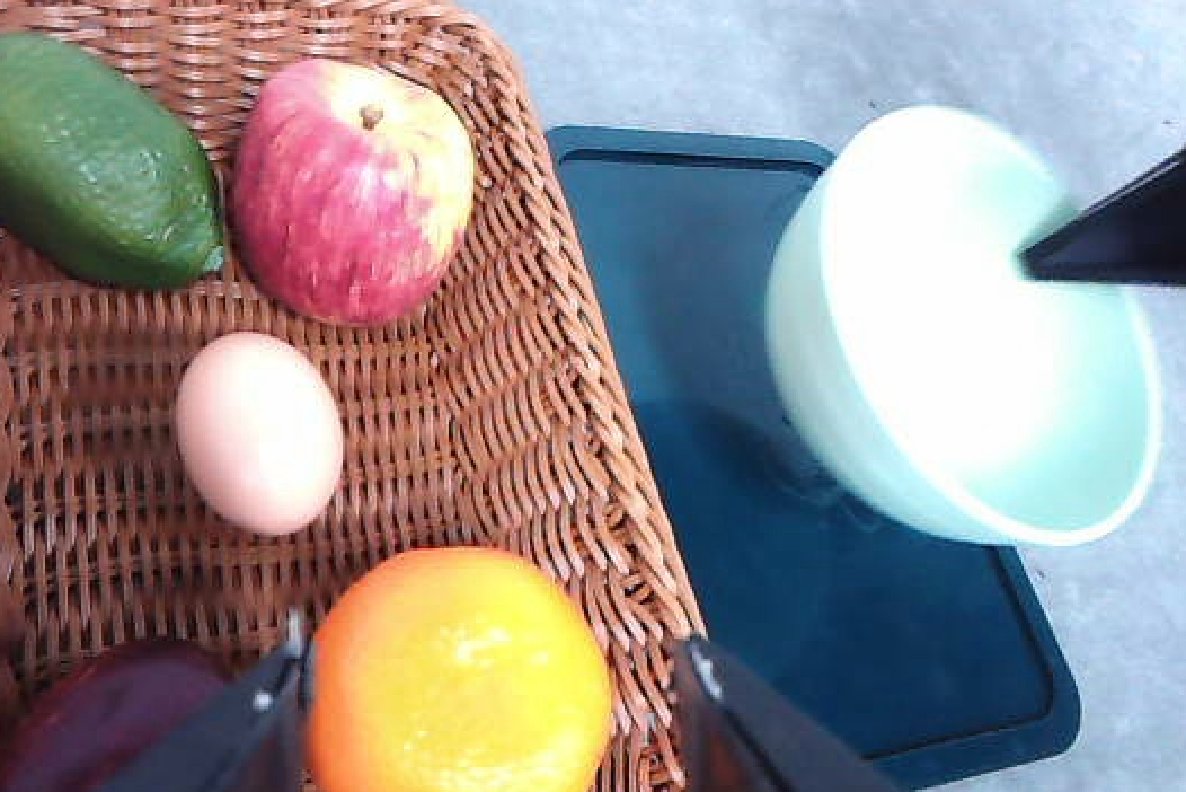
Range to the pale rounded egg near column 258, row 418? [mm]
268 mm

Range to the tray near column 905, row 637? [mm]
370 mm

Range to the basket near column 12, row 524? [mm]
270 mm

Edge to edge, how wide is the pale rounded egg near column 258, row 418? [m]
0.043 m

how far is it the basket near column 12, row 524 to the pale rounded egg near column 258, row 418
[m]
0.071 m

